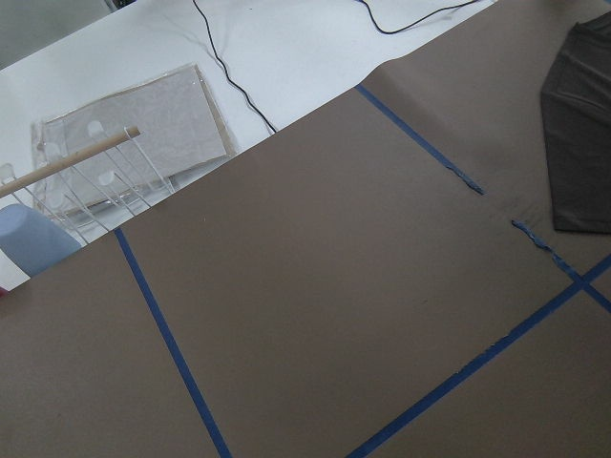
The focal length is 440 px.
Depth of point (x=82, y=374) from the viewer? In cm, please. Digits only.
50.5

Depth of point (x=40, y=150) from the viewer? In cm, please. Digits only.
85.0

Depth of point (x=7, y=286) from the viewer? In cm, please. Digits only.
66.5

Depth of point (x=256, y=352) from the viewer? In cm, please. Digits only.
48.8

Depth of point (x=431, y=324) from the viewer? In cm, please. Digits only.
47.3

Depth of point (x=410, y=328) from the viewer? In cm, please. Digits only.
47.5

